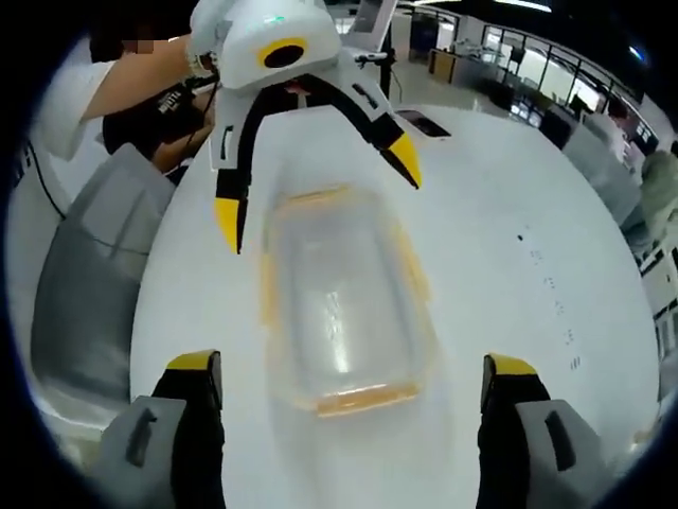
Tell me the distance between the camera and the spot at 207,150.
Close to 426 millimetres.

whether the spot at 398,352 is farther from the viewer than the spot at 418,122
No

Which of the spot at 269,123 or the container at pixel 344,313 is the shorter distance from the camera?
The container at pixel 344,313.

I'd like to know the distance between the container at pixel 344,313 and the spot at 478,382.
Just about 160 millimetres.

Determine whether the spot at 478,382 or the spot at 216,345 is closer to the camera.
The spot at 478,382, by the look of it.

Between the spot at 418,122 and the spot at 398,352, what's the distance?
approx 479 millimetres

